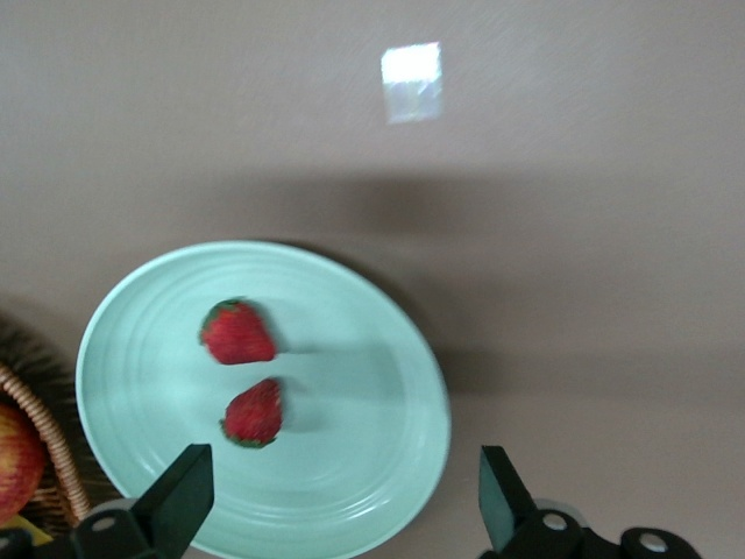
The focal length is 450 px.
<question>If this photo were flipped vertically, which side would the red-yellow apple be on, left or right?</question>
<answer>left</answer>
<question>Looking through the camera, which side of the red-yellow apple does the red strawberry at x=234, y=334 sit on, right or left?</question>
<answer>right</answer>
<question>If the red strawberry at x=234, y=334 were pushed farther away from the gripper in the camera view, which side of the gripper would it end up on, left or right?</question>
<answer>left</answer>
